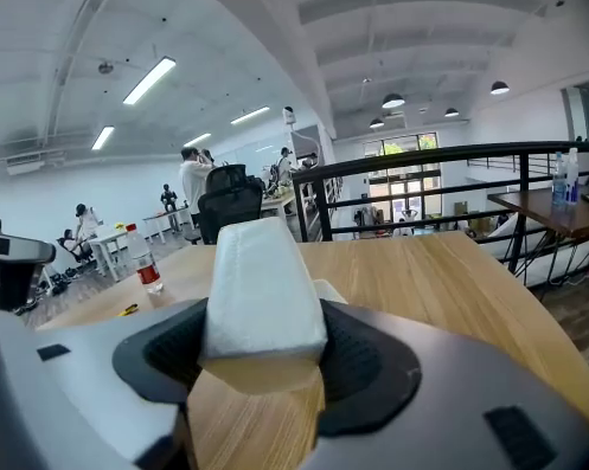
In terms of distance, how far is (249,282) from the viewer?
0.085m

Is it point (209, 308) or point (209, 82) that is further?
point (209, 82)

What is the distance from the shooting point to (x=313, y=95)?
2394mm

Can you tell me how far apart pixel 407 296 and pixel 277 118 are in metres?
5.547

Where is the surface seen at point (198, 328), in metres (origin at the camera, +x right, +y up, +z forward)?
(-0.043, -0.045, 0.071)

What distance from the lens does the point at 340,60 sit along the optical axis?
2.732m

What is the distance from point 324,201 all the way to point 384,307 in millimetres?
831

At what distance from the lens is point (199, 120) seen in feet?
13.558

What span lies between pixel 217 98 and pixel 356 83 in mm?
3519

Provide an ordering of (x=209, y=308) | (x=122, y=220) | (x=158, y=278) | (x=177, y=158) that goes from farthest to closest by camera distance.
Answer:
(x=177, y=158) → (x=122, y=220) → (x=158, y=278) → (x=209, y=308)

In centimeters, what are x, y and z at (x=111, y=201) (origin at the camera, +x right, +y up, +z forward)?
(-477.8, 78.1, 321.5)

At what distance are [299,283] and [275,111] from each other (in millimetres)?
5674

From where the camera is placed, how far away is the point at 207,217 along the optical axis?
3.379 ft

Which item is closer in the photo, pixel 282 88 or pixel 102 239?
pixel 102 239

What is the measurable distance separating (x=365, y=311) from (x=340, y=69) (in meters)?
4.768

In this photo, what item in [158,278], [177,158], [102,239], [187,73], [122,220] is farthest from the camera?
[177,158]

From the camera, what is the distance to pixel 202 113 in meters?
3.830

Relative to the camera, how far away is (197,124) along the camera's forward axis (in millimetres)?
4390

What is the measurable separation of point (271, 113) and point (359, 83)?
252.8 cm

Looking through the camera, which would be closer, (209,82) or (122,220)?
(209,82)

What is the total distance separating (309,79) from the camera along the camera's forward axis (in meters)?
1.924

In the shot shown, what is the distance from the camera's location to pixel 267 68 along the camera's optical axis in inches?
112.24

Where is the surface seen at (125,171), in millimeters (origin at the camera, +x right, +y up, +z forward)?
(-4711, 1736, 3469)
